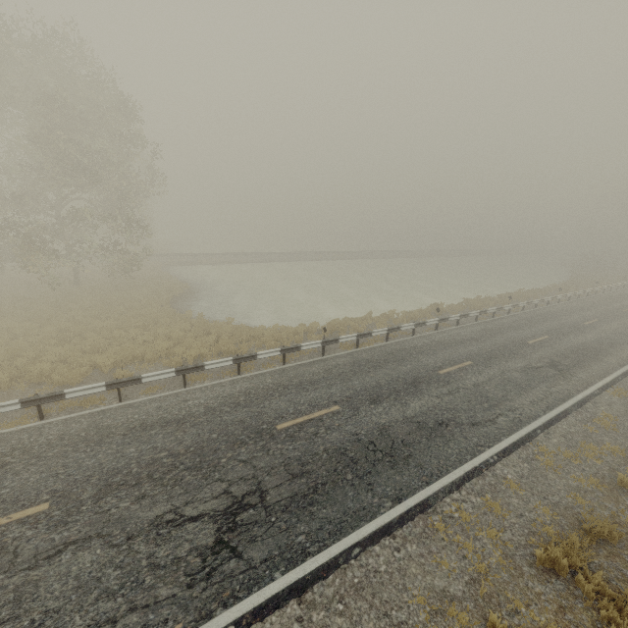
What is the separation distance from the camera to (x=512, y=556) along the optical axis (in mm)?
6184

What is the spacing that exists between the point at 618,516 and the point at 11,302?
30.0 m

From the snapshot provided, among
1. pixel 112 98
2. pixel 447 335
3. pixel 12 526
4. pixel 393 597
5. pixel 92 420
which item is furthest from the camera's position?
pixel 112 98

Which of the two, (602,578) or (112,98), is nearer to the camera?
(602,578)

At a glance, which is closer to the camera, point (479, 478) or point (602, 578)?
point (602, 578)

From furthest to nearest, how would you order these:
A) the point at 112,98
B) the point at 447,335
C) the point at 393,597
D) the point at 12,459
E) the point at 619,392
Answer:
1. the point at 112,98
2. the point at 447,335
3. the point at 619,392
4. the point at 12,459
5. the point at 393,597

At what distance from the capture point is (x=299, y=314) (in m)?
22.3

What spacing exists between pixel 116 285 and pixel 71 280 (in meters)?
4.12

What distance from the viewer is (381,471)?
7.84 meters

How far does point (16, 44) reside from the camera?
18297 millimetres

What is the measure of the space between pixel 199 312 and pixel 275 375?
11.0 meters

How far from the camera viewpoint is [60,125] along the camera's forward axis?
60.2ft

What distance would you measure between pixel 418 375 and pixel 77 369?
13.1 meters

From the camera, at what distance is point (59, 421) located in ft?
30.0

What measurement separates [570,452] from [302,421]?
7.85 m

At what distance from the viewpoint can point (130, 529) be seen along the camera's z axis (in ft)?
19.9

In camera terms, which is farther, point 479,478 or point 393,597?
point 479,478

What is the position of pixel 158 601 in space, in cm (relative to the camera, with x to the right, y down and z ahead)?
(-250, 461, 504)

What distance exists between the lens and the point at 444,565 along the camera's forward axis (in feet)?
19.5

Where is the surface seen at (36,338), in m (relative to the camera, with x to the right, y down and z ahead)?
(-12.82, 1.11, 14.52)

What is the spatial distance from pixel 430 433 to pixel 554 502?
3083 millimetres

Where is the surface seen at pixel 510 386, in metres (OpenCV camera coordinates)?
(7.68, 2.81, 12.25)
